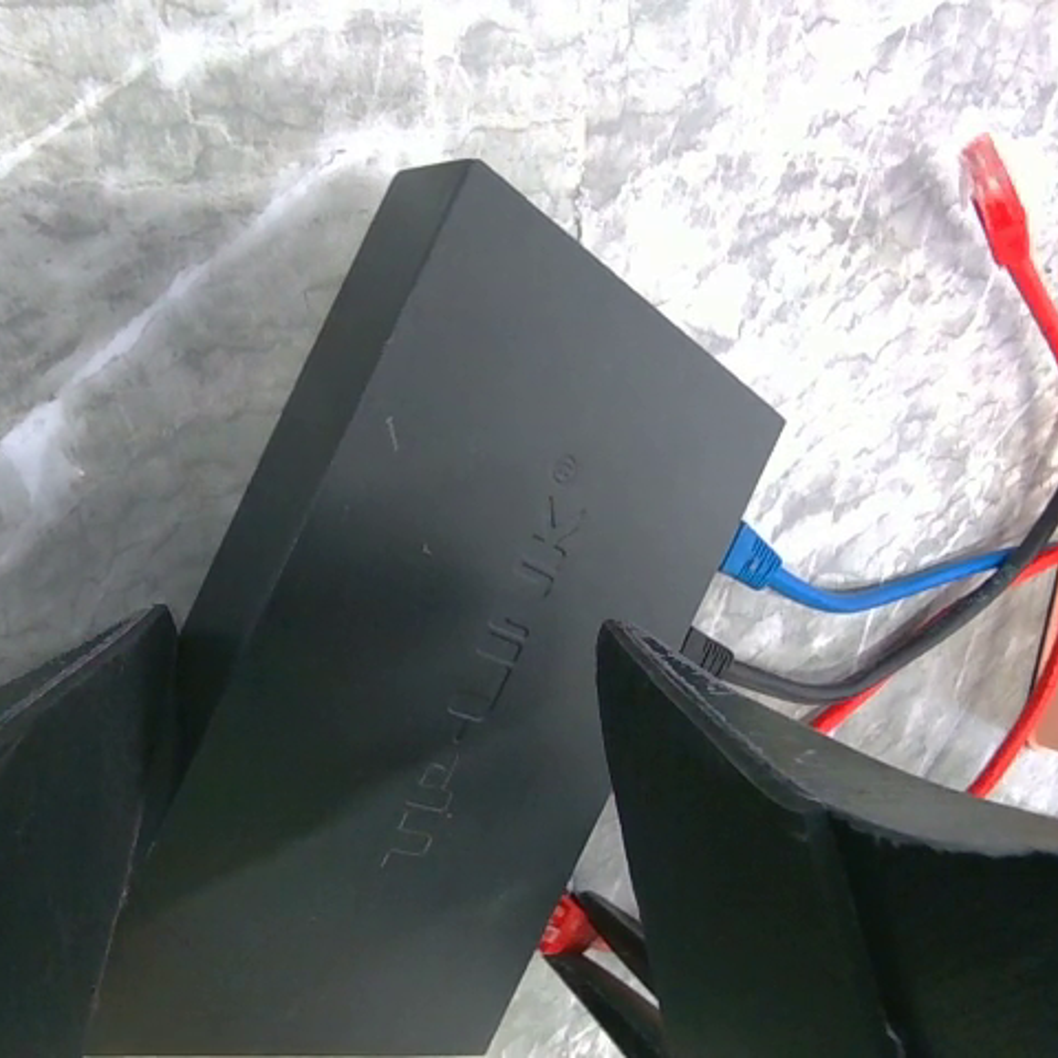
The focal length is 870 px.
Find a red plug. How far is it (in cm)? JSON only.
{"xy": [990, 188], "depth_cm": 24.2}
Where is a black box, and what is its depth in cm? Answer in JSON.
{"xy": [505, 463], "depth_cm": 15.2}
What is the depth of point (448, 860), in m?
0.168
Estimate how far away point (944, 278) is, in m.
0.254
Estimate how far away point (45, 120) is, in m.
0.126
